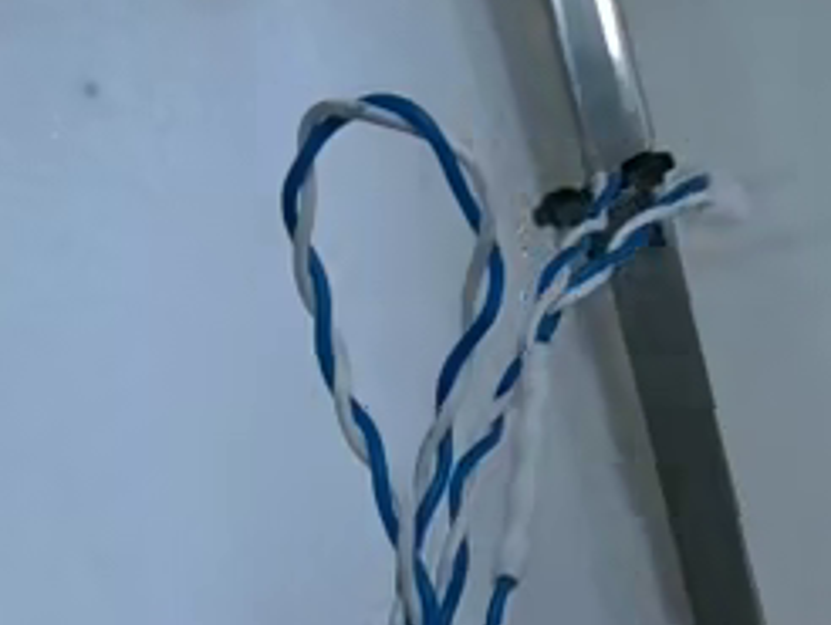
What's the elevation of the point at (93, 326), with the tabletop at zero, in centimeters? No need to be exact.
0

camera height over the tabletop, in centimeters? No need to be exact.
25

